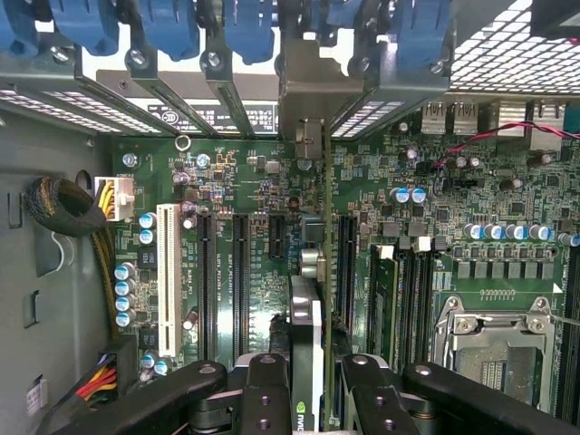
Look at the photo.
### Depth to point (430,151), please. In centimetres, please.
About 20.8 centimeters.

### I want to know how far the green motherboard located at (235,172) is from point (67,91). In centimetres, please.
The distance is about 10.7 centimeters.

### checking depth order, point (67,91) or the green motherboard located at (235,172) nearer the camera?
The closer one is point (67,91).

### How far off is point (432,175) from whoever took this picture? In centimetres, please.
The camera is 20.9 centimeters from point (432,175).

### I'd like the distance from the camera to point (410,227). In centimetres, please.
Maybe 21.0 centimeters.

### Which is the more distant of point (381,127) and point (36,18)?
Point (381,127) is farther.

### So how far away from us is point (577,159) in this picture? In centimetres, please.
21.3 centimeters.

